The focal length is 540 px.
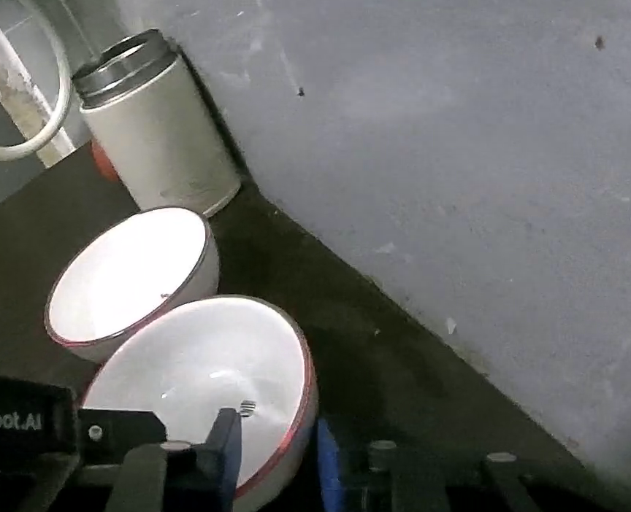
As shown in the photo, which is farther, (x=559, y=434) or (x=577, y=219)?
(x=559, y=434)

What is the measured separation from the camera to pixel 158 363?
18.1 cm

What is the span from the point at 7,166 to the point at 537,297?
113.1 cm

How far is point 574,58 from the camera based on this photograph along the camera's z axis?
0.236 feet

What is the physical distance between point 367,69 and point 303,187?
10.7cm

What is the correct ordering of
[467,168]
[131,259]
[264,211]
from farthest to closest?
[264,211] > [131,259] > [467,168]

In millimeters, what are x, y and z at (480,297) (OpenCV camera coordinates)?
(47, 11, 148)

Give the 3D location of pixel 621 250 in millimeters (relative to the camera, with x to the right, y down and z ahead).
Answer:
(55, -2, 87)

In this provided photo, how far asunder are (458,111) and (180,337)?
12.1cm

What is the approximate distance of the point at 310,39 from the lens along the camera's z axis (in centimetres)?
14.4

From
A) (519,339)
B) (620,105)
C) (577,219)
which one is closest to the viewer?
(620,105)

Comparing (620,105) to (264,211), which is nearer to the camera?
(620,105)

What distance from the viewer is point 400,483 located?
80 millimetres

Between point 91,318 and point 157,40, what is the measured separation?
0.145 meters

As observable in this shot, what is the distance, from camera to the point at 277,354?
0.169 m

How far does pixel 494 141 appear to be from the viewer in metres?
0.104

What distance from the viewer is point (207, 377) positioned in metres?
0.184

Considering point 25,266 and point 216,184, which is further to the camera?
point 25,266

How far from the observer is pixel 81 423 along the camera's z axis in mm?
124

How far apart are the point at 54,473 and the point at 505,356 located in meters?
0.126

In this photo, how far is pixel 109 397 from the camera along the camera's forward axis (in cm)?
17.2

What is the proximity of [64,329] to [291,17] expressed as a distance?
0.160 meters

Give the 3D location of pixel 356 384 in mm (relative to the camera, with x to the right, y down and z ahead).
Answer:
(15, 45, 188)
